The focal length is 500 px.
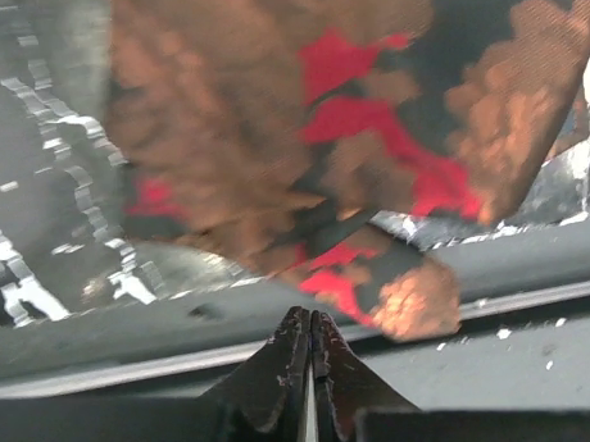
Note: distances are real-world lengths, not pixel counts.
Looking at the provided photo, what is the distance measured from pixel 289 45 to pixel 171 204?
6.2 cm

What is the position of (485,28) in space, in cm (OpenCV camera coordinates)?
(5.0, -5.0, 13.1)

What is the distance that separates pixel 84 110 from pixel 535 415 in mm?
151

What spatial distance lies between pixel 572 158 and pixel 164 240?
0.14 meters

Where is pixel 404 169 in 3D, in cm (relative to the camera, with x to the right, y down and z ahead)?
(3.2, -1.5, 14.7)

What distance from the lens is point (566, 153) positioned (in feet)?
0.52

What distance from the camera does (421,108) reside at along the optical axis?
0.457ft

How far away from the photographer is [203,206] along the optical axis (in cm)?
16.2

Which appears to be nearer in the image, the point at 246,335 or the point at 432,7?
the point at 432,7

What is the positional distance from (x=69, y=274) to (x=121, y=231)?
2.7cm

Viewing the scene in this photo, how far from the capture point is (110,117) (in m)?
0.15

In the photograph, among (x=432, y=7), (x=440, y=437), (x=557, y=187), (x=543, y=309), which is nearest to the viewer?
(x=440, y=437)

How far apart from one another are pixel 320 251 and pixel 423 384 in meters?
0.08

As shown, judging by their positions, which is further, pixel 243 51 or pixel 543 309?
pixel 543 309

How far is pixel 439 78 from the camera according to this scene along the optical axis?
13.6cm

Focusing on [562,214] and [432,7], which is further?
[562,214]

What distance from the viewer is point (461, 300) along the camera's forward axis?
0.19 m

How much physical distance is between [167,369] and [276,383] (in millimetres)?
136

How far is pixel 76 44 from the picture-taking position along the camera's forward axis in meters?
0.14

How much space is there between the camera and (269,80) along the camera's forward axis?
0.467 ft

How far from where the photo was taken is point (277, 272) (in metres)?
0.17

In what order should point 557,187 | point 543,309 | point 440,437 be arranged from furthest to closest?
point 543,309, point 557,187, point 440,437

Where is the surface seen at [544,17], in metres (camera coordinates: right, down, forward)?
(0.065, -0.053, 0.131)
